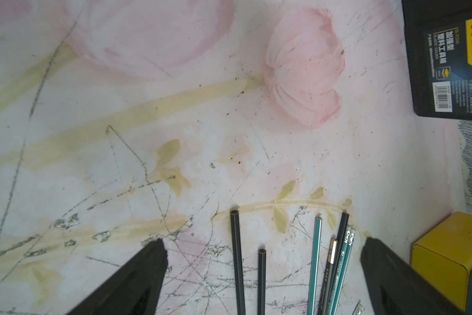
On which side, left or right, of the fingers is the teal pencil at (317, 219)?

right

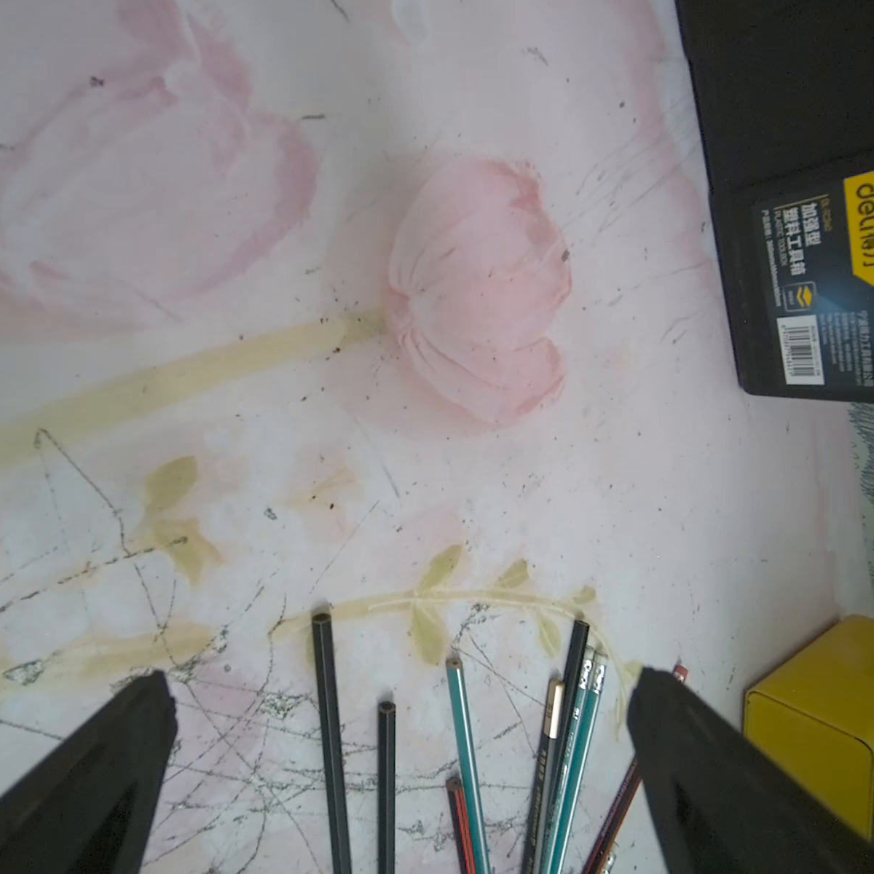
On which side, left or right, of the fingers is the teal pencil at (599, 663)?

right

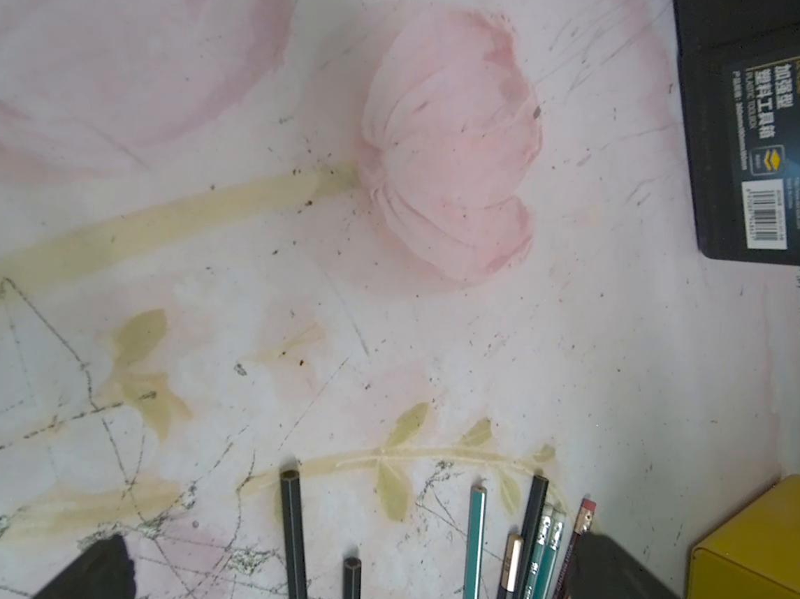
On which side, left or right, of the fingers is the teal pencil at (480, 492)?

right

